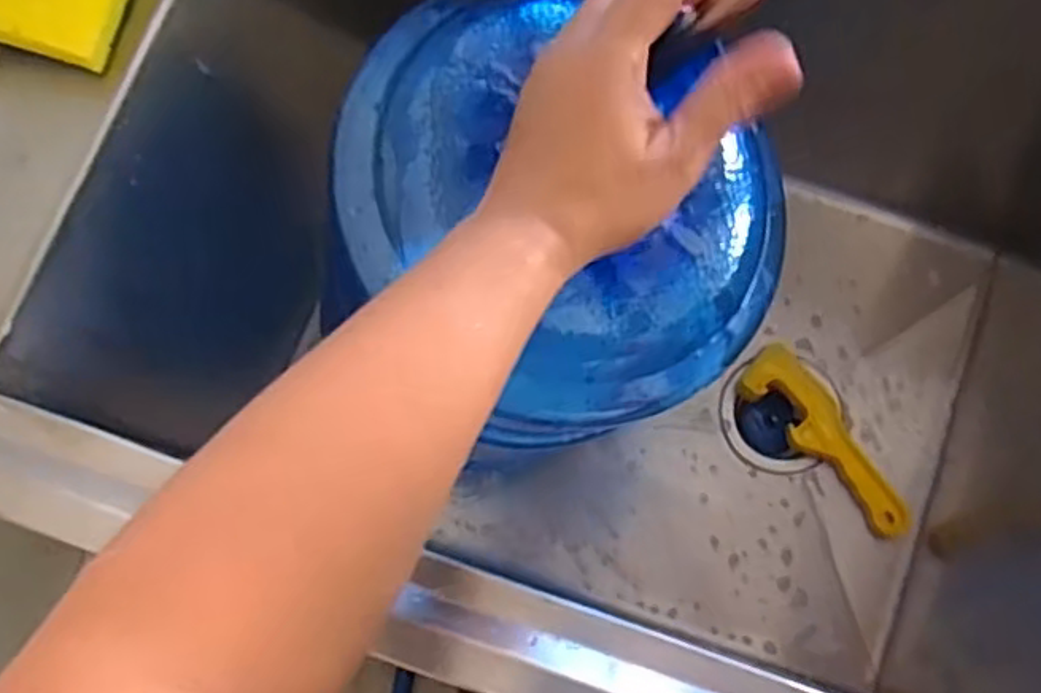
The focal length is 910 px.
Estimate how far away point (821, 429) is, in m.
0.829
